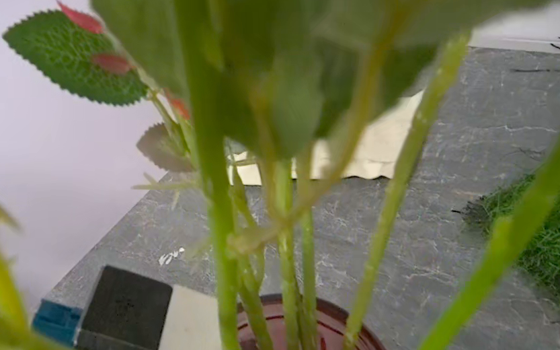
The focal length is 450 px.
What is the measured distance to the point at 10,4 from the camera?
0.54 m

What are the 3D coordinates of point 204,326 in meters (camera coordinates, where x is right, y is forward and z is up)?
(-0.024, 0.135, -0.044)

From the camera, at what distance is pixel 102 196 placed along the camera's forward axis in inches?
25.83

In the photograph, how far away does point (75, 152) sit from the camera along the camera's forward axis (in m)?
0.62

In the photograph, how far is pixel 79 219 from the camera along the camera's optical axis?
0.64 meters

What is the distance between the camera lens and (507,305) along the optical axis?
1.213 ft

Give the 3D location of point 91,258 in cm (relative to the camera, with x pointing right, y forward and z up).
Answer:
(-28.4, 63.5, -11.6)

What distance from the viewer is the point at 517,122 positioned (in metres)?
0.49

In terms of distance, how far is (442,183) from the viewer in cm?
47.6

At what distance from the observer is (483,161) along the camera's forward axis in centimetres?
47.4

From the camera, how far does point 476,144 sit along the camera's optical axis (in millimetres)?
494

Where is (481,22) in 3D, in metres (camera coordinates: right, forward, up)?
(0.023, 0.061, 0.016)
